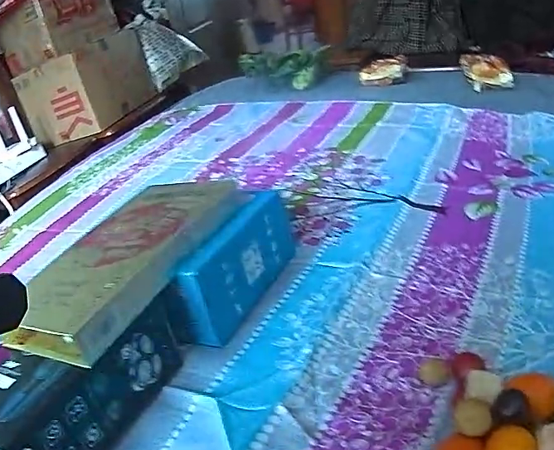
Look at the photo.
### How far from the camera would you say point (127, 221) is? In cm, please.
49.2 centimetres

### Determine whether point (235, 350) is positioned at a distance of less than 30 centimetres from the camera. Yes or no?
no

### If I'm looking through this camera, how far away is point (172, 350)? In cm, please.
43.6 centimetres

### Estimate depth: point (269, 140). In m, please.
0.954 metres

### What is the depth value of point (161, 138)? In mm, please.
1117 millimetres

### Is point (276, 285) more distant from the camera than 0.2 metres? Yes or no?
yes

